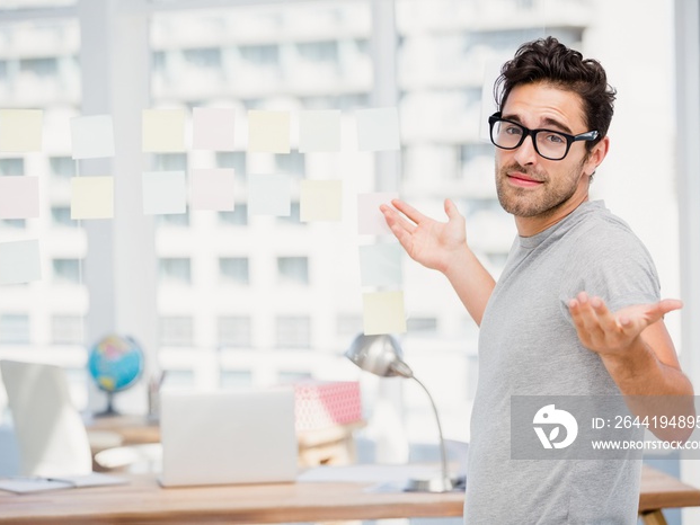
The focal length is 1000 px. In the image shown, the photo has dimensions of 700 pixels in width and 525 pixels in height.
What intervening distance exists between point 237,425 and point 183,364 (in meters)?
2.46

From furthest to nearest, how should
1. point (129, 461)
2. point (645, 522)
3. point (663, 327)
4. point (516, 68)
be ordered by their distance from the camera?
1. point (129, 461)
2. point (645, 522)
3. point (516, 68)
4. point (663, 327)

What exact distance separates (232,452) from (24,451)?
145cm

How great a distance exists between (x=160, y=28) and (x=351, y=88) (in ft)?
3.52

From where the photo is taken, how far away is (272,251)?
5064mm

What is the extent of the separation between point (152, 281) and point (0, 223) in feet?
3.10

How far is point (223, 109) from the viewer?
106 inches

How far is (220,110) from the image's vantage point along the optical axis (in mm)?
2690

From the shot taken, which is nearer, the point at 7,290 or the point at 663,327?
the point at 663,327

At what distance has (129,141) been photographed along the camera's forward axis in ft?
16.7

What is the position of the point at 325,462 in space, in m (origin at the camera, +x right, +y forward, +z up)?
(-0.10, 4.10, -0.82)

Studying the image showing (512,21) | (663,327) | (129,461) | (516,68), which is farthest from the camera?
(512,21)

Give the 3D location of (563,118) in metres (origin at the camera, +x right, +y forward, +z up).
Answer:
(0.39, 1.82, 0.26)

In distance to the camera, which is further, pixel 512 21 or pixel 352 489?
pixel 512 21

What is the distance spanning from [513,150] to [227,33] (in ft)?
11.6

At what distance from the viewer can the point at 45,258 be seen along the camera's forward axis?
5.26m

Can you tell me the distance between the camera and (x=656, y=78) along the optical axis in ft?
14.3

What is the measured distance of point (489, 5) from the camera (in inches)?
185

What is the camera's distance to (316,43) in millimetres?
5002

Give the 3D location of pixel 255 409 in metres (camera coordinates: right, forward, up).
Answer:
(-0.27, 2.82, -0.42)

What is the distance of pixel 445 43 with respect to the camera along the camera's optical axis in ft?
15.7

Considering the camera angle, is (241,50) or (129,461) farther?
(241,50)

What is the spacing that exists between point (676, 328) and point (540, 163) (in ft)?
9.18
